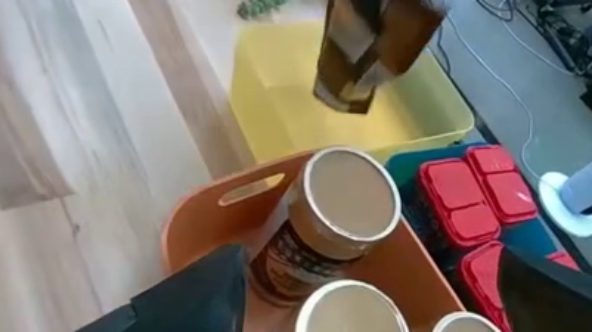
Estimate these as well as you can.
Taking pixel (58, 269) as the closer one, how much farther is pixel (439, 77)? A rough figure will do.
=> 142 millimetres.
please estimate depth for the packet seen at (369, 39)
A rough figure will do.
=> 320 millimetres.
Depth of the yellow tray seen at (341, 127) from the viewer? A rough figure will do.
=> 444 millimetres.
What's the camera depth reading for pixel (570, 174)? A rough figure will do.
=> 2053 millimetres.
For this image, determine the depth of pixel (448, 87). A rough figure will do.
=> 430 millimetres.
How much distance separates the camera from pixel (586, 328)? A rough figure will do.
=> 71 millimetres.
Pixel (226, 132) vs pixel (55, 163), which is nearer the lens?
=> Pixel (55, 163).
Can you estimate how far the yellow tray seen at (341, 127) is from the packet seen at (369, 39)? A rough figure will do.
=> 133 millimetres.
